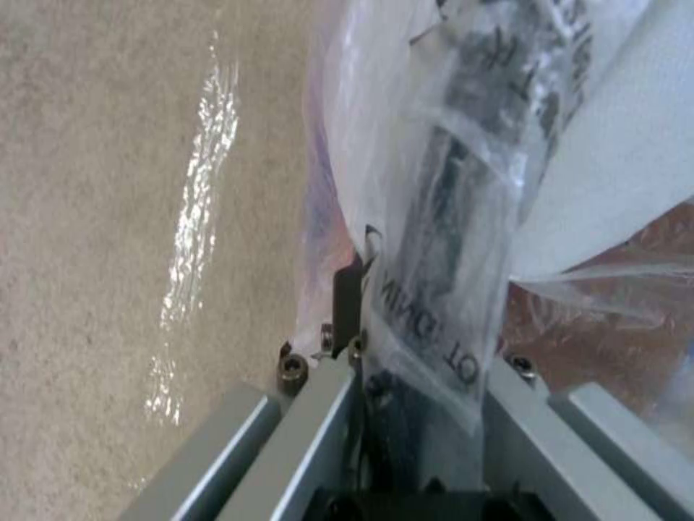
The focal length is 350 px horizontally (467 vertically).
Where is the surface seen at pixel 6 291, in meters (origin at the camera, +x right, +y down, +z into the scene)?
(-0.375, 0.026, 0.385)

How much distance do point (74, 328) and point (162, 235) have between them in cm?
12.5

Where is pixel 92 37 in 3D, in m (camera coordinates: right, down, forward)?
(-0.274, -0.180, 0.376)

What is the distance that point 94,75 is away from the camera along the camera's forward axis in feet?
1.25

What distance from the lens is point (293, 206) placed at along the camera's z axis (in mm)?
437

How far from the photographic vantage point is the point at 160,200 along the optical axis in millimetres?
407

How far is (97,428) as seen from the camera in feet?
1.34

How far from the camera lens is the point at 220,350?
1.440 feet

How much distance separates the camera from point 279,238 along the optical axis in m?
0.44

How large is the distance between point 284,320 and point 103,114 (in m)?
0.27

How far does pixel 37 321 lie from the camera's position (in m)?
0.39

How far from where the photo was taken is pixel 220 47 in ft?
1.31

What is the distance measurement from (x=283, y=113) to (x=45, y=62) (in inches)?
9.87

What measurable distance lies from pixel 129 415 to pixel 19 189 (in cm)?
22.3

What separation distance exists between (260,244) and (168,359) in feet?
0.50

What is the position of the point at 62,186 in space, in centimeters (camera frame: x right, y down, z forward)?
(-31.4, -6.1, 38.5)

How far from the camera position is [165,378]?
0.43m

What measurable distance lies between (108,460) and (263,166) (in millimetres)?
322
